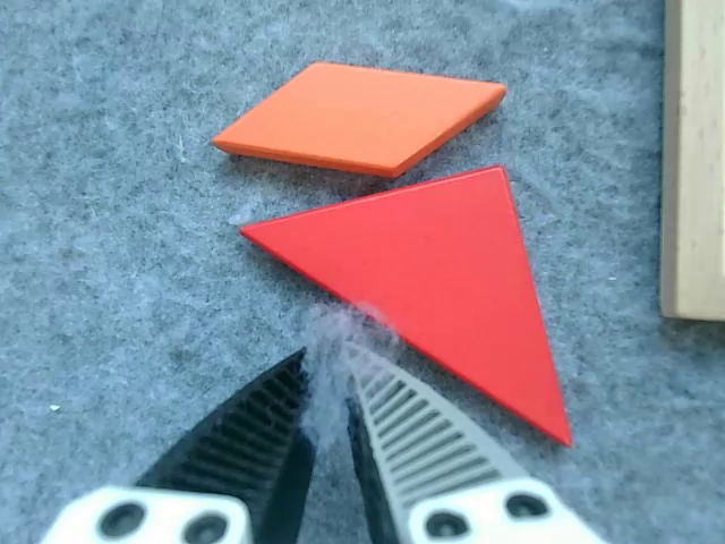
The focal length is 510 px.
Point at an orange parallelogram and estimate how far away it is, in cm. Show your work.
Location: (357, 119)
Edges: (353, 171), (365, 67)
Apparent span = sqrt((365 - 353)^2 + (171 - 67)^2) = 105 px
Real span ≈ 2.6 cm
Depth = focal length * real span / apparent span = 510 * 2.6 / 105 = 12.6 cm
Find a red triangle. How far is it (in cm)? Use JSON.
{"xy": [429, 265], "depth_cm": 12.1}
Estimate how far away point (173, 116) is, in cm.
14.2
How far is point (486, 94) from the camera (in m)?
0.12
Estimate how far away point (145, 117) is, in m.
0.14
